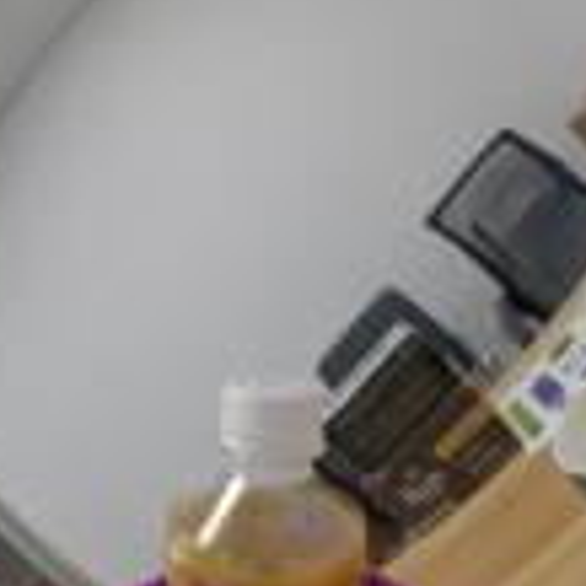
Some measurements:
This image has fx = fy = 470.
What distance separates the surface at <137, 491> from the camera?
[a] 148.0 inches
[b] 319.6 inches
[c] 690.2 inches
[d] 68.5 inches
d
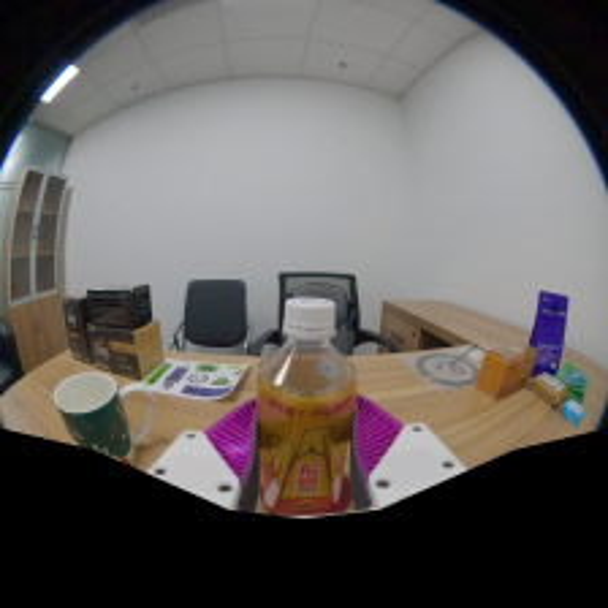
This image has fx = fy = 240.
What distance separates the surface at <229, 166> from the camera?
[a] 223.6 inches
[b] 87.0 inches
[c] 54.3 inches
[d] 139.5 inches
c
